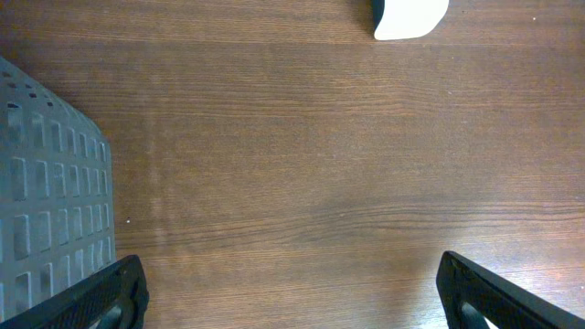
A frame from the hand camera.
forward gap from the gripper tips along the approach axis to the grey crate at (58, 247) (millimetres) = 106
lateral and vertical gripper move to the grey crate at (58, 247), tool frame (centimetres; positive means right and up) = (-18.3, -8.6)
